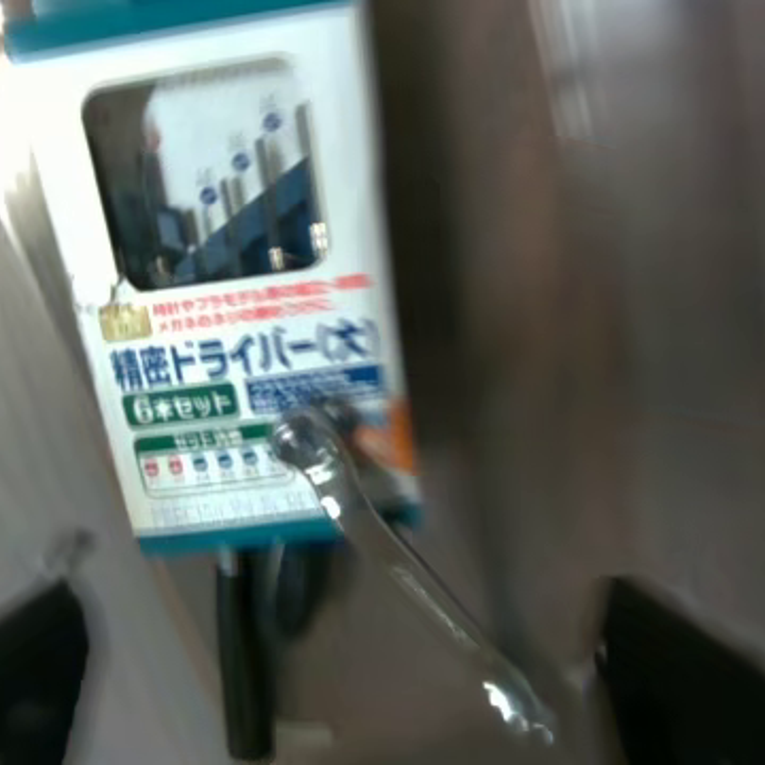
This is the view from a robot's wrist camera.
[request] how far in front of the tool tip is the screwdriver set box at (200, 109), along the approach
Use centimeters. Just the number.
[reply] 8.3
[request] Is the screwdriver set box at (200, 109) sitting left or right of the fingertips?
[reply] left
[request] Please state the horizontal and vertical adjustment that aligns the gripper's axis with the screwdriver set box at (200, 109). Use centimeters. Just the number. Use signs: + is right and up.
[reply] [-2.9, 6.3]
